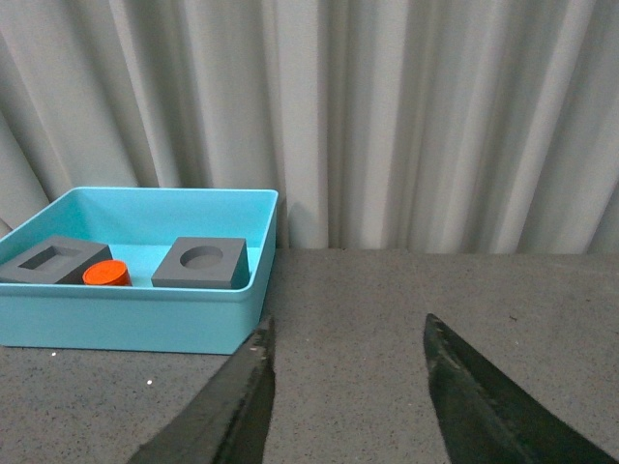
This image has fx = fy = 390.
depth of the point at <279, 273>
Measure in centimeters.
56.7
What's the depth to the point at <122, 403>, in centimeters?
37.8
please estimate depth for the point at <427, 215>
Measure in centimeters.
63.2
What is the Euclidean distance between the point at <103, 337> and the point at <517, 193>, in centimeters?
59.3
